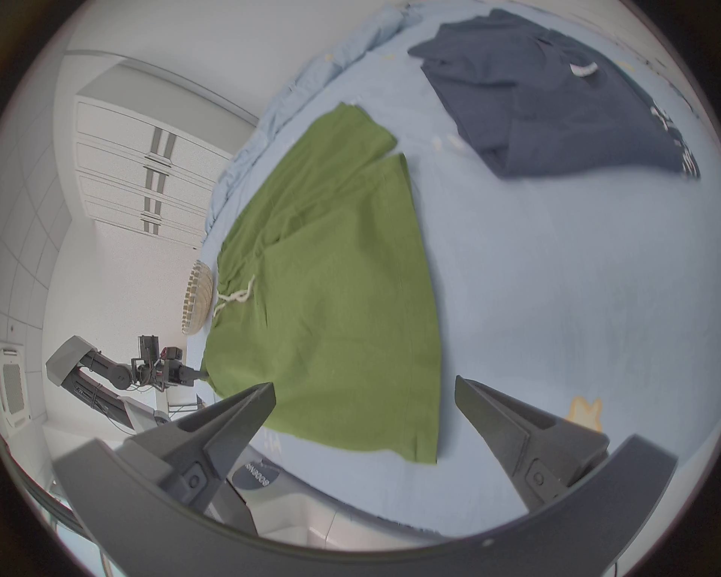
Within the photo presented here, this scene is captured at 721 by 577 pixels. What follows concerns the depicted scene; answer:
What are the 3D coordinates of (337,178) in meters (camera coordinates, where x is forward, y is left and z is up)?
(0.224, 0.028, 0.139)

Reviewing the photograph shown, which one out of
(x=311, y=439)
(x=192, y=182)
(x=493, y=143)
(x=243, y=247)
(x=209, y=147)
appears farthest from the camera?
(x=192, y=182)

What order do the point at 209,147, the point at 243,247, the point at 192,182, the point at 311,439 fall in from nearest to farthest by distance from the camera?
the point at 311,439, the point at 243,247, the point at 209,147, the point at 192,182

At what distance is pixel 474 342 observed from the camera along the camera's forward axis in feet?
0.36

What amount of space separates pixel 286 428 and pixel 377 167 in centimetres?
29.7

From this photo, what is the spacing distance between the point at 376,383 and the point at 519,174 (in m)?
0.18

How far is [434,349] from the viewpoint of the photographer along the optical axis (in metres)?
0.12

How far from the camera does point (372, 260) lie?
0.530 ft

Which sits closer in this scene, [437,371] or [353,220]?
[437,371]

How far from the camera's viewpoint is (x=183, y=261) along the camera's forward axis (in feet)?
6.47

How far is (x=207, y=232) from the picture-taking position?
3.461 ft

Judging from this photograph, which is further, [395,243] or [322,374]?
[322,374]

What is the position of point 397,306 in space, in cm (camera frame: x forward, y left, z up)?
(14.5, -2.9, -1.3)

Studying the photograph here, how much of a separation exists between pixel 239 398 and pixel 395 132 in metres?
0.28

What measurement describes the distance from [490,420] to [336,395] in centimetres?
13.4

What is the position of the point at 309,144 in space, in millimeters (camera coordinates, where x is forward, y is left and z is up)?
(317, 97, 279)

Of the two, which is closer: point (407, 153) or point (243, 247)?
point (407, 153)

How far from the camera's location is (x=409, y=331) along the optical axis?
0.445 feet

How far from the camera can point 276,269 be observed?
0.843 ft

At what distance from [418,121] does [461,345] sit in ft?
0.77

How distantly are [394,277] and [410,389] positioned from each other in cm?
8.4

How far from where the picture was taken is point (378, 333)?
15.1 centimetres

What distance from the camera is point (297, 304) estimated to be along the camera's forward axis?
21.7 centimetres
